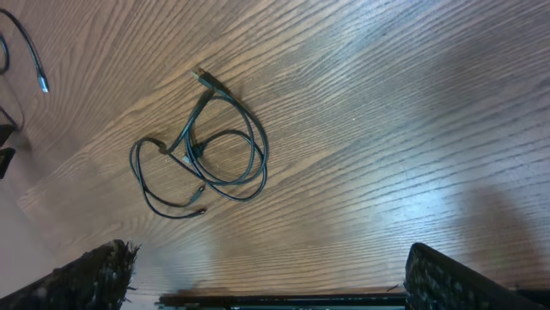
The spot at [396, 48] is 0.0 centimetres above the tabletop.
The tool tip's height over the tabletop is 20.9 centimetres.
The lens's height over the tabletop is 27.0 centimetres.
